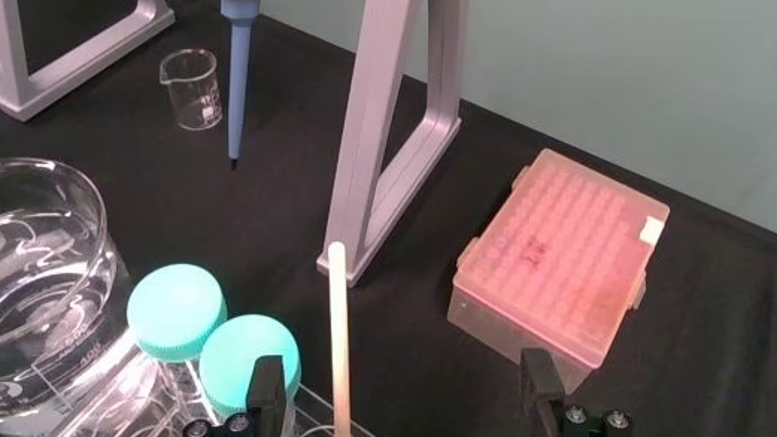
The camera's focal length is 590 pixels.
For the pink box, the width is 3.2 inches.
Measured along its longest side, the pink box is about 4.9 inches.
The estimated depth of the pink box from the camera is 12.4 inches.
